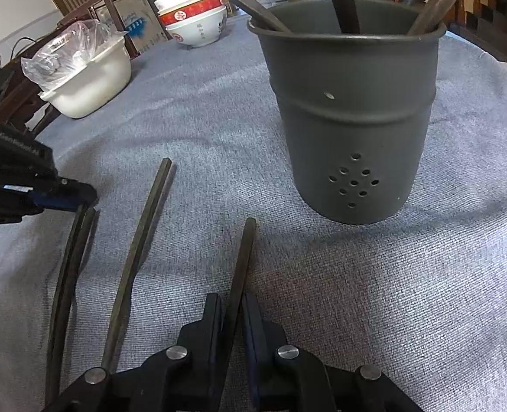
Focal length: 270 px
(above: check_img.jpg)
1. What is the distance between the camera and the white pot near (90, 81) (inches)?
12.9 inches
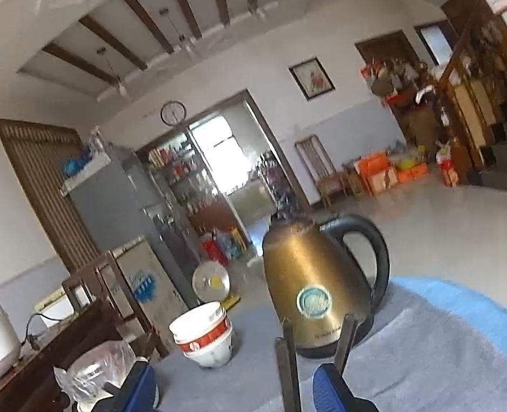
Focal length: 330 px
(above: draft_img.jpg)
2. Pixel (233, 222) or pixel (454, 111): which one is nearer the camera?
Pixel (454, 111)
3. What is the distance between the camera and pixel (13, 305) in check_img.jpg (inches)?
6.3 inches
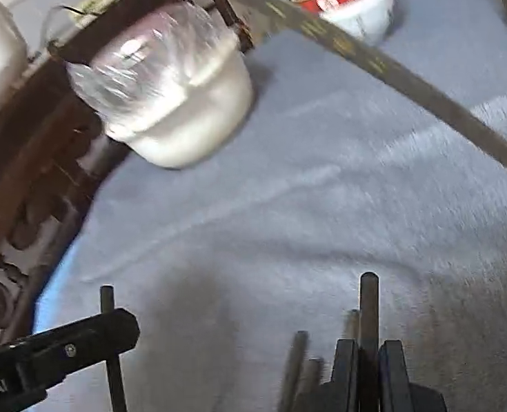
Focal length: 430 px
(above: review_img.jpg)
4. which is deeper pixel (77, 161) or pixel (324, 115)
Pixel (77, 161)
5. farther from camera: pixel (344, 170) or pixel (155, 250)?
Pixel (155, 250)
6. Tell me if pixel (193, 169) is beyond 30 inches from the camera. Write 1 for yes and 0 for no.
0
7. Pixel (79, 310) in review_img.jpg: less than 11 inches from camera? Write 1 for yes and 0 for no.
0
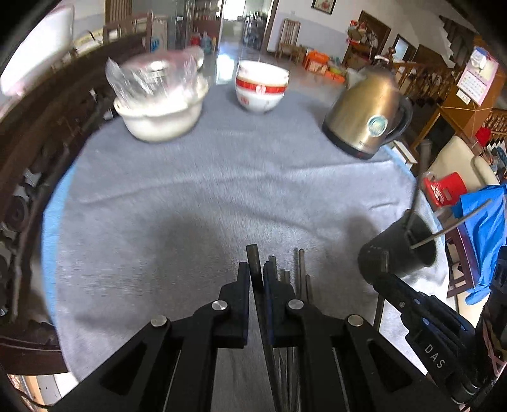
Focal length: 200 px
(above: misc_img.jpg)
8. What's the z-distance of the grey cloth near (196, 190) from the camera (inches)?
10.6 inches
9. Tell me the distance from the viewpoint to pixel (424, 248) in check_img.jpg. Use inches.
4.5 inches
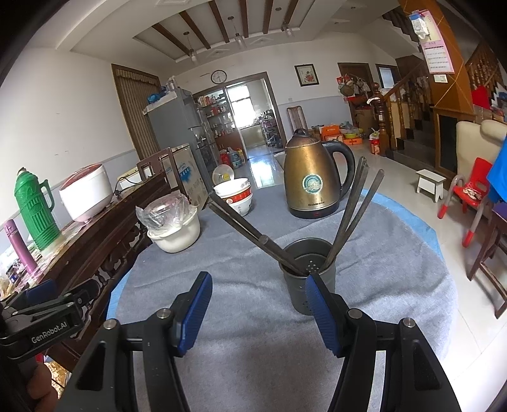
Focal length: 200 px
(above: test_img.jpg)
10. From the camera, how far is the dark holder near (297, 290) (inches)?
10.0 inches
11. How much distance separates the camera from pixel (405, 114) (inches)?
80.1 inches
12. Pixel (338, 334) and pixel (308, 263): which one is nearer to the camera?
Pixel (338, 334)
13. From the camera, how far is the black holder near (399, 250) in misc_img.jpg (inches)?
7.0 inches
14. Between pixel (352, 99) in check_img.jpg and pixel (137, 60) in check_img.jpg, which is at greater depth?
Pixel (137, 60) in check_img.jpg
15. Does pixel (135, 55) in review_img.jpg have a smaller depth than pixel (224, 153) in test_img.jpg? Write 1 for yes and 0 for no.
1
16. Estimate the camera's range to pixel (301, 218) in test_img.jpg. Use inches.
20.9 inches
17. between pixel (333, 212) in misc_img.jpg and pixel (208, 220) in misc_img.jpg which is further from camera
Pixel (333, 212) in misc_img.jpg
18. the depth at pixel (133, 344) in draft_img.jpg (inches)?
57.3 inches
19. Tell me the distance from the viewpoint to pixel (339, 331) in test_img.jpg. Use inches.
2.8 inches
